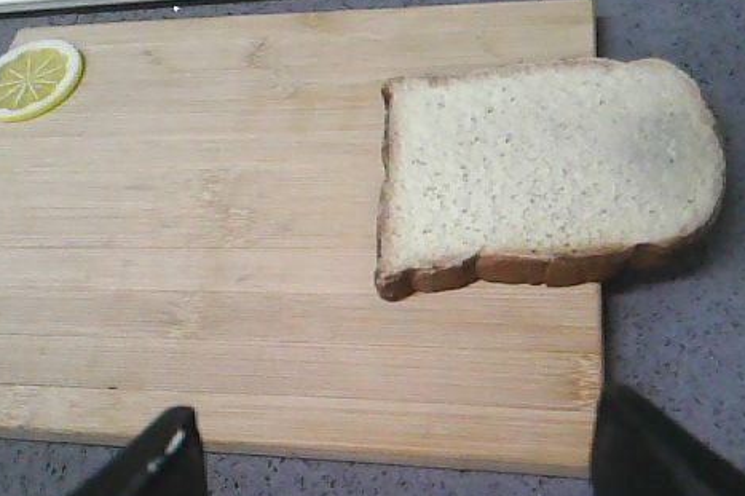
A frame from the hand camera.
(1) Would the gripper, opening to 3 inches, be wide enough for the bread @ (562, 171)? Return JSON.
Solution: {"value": false}
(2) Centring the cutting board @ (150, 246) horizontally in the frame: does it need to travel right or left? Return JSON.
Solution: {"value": "right"}
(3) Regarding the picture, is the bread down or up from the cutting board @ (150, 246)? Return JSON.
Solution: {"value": "up"}
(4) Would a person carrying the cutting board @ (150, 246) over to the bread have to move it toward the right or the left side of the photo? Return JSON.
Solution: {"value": "right"}
